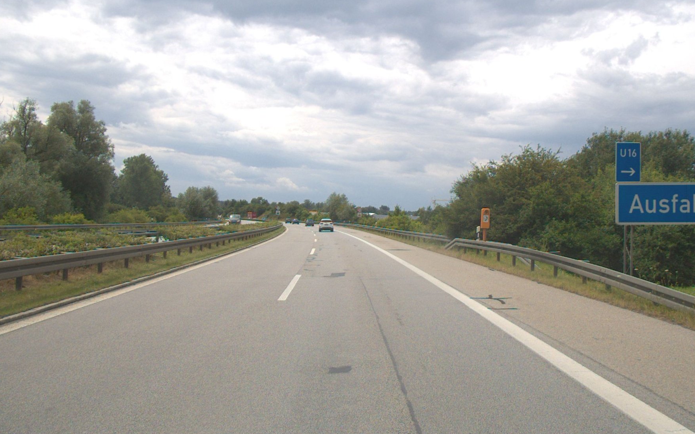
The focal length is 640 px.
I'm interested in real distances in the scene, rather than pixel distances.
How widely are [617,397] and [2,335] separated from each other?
778 centimetres

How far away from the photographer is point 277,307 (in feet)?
38.1

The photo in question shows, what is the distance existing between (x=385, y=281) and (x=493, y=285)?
279 centimetres

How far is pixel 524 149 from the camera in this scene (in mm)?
34418

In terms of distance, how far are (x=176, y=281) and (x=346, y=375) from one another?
1125 cm

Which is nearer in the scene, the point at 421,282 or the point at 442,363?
the point at 442,363

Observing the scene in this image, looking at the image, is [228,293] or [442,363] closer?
[442,363]

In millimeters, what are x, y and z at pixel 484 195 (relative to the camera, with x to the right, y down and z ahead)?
(7019, -1036, 32559)

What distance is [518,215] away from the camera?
30582mm

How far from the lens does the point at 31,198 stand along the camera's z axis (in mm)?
79289

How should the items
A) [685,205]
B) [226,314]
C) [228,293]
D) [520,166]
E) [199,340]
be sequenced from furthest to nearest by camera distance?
1. [520,166]
2. [685,205]
3. [228,293]
4. [226,314]
5. [199,340]

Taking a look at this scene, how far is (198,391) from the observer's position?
5.80 m

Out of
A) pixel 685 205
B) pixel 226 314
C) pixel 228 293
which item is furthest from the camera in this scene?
pixel 685 205

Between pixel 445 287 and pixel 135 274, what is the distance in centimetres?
813

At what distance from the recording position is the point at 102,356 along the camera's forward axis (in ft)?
24.1

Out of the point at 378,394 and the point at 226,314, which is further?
the point at 226,314

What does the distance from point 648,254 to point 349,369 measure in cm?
2372

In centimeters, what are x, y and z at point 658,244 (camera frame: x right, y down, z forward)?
(1307, 110, 2655)

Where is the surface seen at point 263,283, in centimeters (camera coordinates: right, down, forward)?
(-211, 161, 1610)

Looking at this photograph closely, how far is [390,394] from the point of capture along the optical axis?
5788 millimetres

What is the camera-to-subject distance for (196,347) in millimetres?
7868

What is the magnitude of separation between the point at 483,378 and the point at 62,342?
542 centimetres

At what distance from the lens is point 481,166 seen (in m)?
32.6
